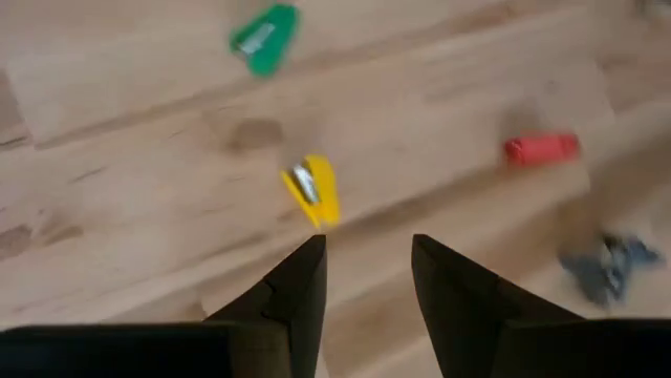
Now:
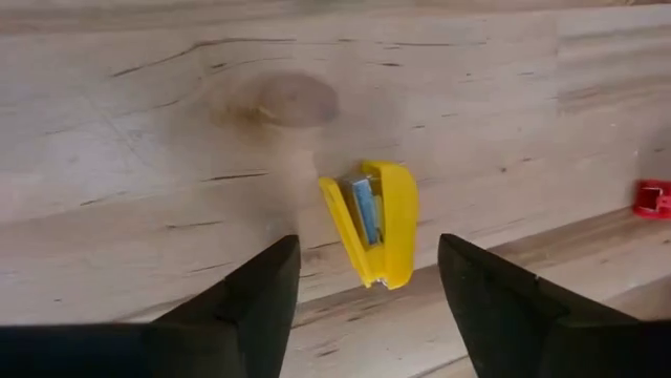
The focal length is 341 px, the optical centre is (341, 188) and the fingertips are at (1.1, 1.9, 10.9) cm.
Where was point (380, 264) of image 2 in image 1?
[321, 213]
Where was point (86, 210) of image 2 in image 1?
[155, 209]
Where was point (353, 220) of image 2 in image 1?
[300, 191]
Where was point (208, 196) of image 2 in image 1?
[219, 192]
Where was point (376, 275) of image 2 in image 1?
[321, 220]
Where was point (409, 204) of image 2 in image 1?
[330, 177]
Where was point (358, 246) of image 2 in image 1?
[305, 204]
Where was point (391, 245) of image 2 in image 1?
[325, 202]
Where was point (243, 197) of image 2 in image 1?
[239, 190]
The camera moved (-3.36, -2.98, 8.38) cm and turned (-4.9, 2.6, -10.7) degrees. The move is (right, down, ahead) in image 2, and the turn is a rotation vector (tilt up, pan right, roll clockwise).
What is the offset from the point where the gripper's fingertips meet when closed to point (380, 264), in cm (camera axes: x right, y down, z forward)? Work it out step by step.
Match in image 1: (321, 213)
Lens distortion: small
With the camera's turn undone = (321, 213) rotated by (4.9, -2.6, 10.7) degrees = (304, 178)
Shift in y = 178 − 264 = -86 px
Pixels from centre = 178 − 188 = -10 px
Depth = (focal length × move down − pixels from centre × move ahead) ÷ shift = (341 × (-2.98) − (-10) × 8.38) ÷ (-86) = (-1016.18 − (-83.8)) ÷ (-86) = -932.38 ÷ (-86) = 10.8 cm
Right of the camera = (x − centre x) × depth ÷ focal length = (380 − 341) × 10.8 ÷ 341 = 1.2 cm
Down from the camera = (y − centre y) × depth ÷ focal length = (264 − 188) × 10.8 ÷ 341 = 2.4 cm
From the fingertips = (right, down, depth) − fingertips = (1.2, 2.4, 10.8) − (1.1, 1.9, 10.9) = (0.1, 0.5, -0.1) cm
If I closed now, would that point be between the fingertips? yes
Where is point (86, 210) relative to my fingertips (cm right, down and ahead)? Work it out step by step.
Match in image 1: (155, 209)
Lens distortion: small
With the camera's turn undone = (155, 209) rotated by (4.9, -2.6, 10.7) degrees = (136, 143)
Shift in y = 143 − 210 = -67 px
Pixels from centre = 143 − 188 = -45 px
Depth = (focal length × move down − pixels from centre × move ahead) ÷ shift = (341 × (-2.98) − (-45) × 8.38) ÷ (-67) = (-1016.18 − (-377.1)) ÷ (-67) = -639.08 ÷ (-67) = 9.5 cm
Right of the camera = (x − centre x) × depth ÷ focal length = (86 − 341) × 9.5 ÷ 341 = -7.1 cm
Down from the camera = (y − centre y) × depth ÷ focal length = (210 − 188) × 9.5 ÷ 341 = 0.6 cm
From the fingertips = (right, down, depth) − fingertips = (-7.1, 0.6, 9.5) − (1.1, 1.9, 10.9) = (-8.2, -1.3, -1.4) cm
If I closed now, would that point be between the fingertips? no
